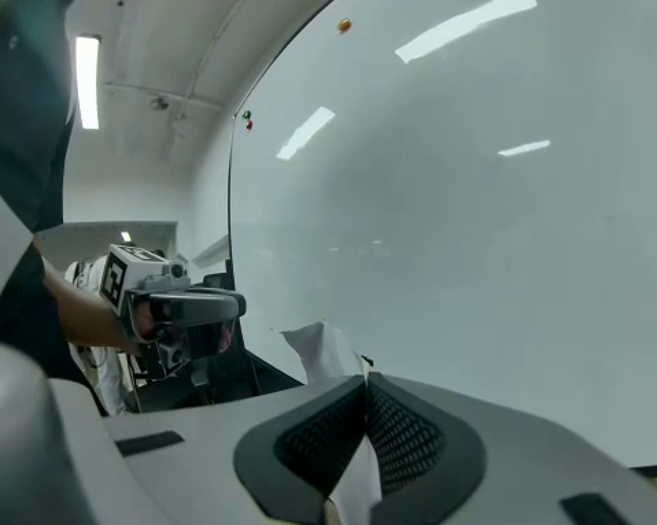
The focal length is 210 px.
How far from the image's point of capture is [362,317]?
0.281 meters

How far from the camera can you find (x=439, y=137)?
0.184 metres

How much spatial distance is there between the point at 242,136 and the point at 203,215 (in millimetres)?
2224

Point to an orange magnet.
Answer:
(343, 25)

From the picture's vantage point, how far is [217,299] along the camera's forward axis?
0.687 ft

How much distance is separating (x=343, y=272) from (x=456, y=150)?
0.701 feet

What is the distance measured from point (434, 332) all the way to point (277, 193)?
15.80 inches

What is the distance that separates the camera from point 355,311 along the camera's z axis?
0.291 meters

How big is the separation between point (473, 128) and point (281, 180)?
365 mm

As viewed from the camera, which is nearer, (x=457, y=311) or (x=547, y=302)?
(x=547, y=302)

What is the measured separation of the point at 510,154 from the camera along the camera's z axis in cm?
13.2

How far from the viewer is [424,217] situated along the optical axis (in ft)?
0.673

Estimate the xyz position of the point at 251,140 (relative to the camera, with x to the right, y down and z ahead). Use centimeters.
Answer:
(-23.3, -35.3, 56.5)

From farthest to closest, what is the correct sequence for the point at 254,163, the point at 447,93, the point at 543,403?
1. the point at 254,163
2. the point at 447,93
3. the point at 543,403

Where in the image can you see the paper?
(320, 347)

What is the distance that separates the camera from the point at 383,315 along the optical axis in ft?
0.833

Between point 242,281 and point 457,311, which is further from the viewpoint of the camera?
point 242,281

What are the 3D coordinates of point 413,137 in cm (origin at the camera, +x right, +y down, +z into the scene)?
(9.2, -14.7, 20.8)

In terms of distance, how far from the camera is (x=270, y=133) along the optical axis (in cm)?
47.1
